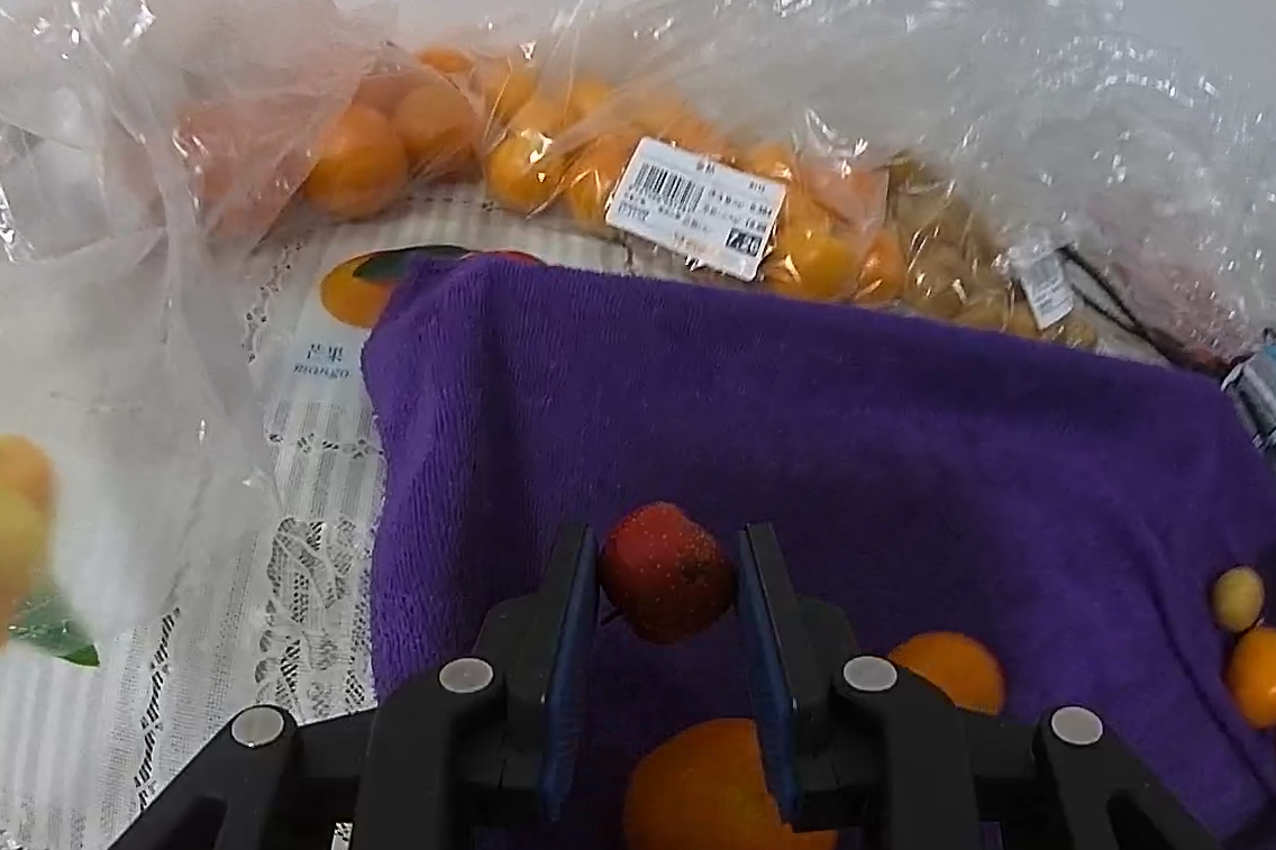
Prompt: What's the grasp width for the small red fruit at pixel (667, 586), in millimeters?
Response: 24

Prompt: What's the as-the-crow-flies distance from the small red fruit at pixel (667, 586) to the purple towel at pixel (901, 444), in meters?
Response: 0.125

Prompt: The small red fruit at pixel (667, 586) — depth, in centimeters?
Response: 11.1

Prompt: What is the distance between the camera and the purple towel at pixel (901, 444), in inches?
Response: 8.3

